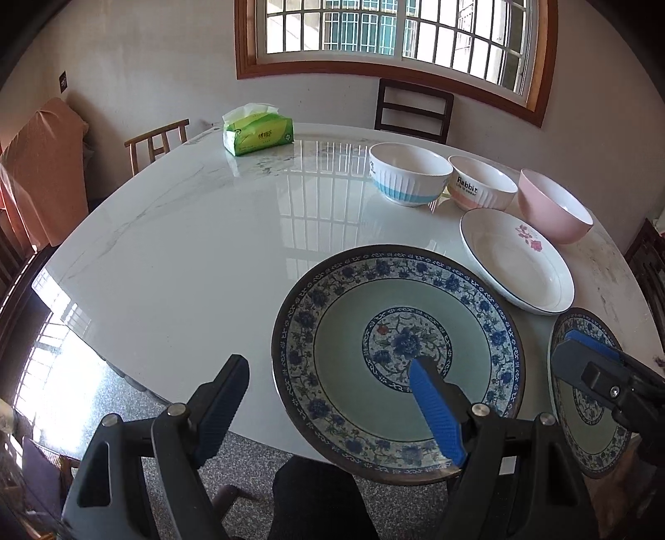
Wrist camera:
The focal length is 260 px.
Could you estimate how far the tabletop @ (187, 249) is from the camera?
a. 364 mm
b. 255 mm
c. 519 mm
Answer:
b
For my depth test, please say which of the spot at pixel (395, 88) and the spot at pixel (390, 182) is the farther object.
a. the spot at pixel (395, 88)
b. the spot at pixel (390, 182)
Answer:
a
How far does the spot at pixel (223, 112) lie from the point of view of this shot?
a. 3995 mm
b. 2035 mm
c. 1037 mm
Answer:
c
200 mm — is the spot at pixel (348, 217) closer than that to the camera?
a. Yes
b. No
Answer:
b
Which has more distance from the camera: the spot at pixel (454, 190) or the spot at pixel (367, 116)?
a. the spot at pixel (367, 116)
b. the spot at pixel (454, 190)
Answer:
a
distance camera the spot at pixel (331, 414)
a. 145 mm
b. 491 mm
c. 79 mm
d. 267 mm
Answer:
a
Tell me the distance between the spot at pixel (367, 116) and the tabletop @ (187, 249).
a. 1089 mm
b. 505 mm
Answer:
a
